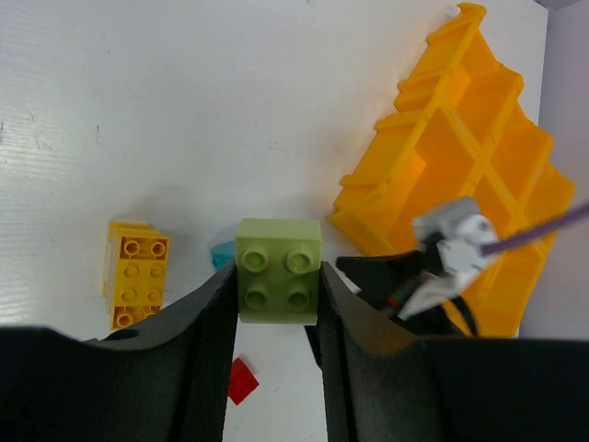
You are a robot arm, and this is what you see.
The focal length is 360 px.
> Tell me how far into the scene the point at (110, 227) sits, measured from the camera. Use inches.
11.9
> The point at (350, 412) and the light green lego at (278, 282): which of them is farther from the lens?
light green lego at (278, 282)
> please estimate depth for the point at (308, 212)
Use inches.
16.5
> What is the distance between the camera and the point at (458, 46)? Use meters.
0.419
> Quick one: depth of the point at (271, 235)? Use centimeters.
12.9
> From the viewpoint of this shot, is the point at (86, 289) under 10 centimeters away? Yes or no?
no
